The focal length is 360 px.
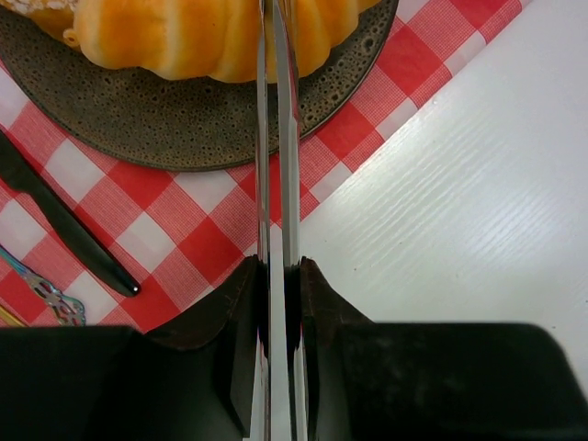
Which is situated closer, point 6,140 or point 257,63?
point 257,63

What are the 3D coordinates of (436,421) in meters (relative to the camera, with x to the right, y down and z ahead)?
(0.011, 0.016, 0.029)

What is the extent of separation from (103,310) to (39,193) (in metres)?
0.086

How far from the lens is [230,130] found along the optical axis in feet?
0.704

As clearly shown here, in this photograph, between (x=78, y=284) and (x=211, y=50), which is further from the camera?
(x=78, y=284)

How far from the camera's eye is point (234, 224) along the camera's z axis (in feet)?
0.749

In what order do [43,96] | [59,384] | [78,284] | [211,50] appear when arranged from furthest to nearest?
1. [78,284]
2. [43,96]
3. [211,50]
4. [59,384]

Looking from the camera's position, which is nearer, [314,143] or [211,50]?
[211,50]

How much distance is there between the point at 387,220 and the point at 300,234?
0.057m

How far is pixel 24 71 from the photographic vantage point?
208mm

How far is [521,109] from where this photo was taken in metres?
0.231

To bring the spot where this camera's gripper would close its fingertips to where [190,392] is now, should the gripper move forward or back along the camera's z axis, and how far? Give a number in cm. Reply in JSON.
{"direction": "back", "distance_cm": 10.2}

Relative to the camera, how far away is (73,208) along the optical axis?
0.233 metres

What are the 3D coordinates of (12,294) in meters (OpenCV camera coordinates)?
(-0.189, 0.049, 0.237)

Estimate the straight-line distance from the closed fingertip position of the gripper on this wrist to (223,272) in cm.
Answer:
9.3

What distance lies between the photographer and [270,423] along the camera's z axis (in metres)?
0.243

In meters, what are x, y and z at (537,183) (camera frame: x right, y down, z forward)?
(0.158, -0.025, 0.234)

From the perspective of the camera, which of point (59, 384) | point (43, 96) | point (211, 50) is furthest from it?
point (43, 96)

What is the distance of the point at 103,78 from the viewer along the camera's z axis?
21.7cm

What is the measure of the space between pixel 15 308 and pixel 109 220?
8.9cm

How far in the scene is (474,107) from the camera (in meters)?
0.230

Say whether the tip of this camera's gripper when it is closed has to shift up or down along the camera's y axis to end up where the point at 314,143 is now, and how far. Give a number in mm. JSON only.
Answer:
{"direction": "up", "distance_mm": 66}

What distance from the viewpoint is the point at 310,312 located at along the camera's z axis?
0.088 metres

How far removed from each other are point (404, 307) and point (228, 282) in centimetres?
16.3

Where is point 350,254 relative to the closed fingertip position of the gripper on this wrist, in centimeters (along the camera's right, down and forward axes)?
(4.2, 0.4, 8.8)

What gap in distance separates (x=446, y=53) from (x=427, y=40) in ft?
0.045

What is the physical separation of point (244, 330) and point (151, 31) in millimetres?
134
